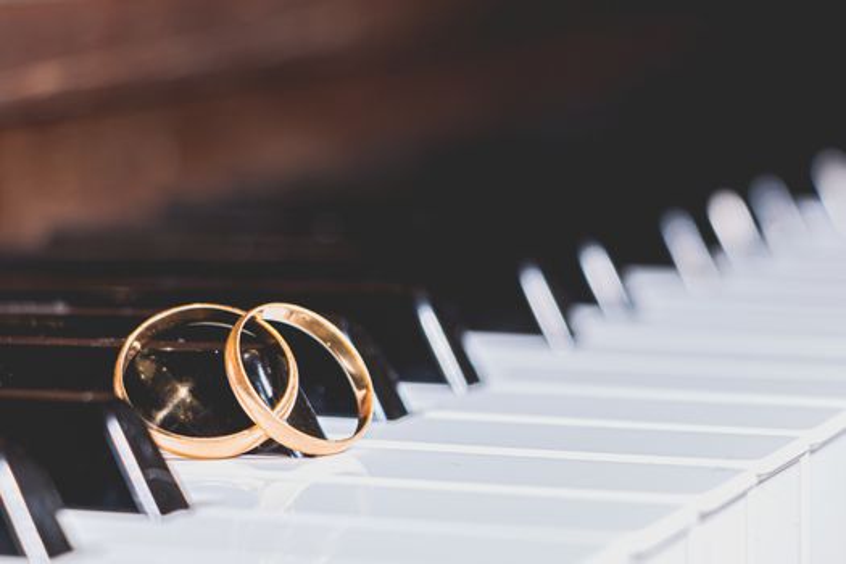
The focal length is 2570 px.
**How wide does the hand have to open to take the gold wedding ring @ (x=239, y=387), in cm? Digits only.**
1.8

**Q: distance between the gold wedding ring @ (x=239, y=387) and the white piano key @ (x=474, y=472), in cm? Digits only.**
2.6

